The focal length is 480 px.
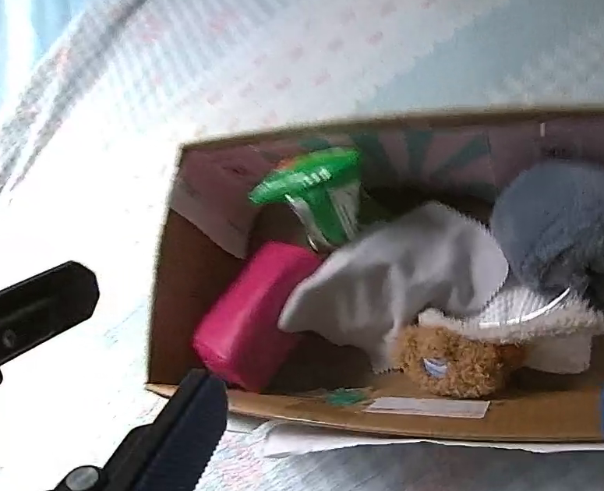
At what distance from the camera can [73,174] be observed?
1.891ft

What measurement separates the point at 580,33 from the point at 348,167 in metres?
0.247

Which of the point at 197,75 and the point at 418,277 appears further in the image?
the point at 197,75

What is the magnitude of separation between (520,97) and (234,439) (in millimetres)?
360

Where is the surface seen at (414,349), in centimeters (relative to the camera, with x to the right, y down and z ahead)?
(6.3, 6.0, 26.7)

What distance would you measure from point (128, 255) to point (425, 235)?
0.328 metres

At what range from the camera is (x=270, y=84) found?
451 mm

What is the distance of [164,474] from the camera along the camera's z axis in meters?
0.086

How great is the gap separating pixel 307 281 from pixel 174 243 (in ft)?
0.343

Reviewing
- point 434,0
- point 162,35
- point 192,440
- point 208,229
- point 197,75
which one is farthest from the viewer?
point 162,35

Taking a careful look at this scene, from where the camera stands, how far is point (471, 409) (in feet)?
0.756

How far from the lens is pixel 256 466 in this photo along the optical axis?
357 millimetres

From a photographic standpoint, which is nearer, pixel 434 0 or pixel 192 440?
pixel 192 440

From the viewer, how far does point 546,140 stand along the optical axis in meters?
0.237

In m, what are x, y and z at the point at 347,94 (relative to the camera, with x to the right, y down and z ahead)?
(0.036, -0.132, 0.407)

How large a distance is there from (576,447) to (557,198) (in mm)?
125

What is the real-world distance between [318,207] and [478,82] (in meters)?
0.181

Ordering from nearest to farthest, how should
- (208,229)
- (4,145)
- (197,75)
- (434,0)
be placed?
(208,229) < (434,0) < (197,75) < (4,145)

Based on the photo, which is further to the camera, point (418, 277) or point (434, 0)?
point (434, 0)

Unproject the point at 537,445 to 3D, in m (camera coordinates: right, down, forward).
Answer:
(0.103, 0.093, 0.186)

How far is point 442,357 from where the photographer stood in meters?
0.252

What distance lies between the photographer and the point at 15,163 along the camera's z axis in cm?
65.2

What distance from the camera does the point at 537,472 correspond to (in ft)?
0.846
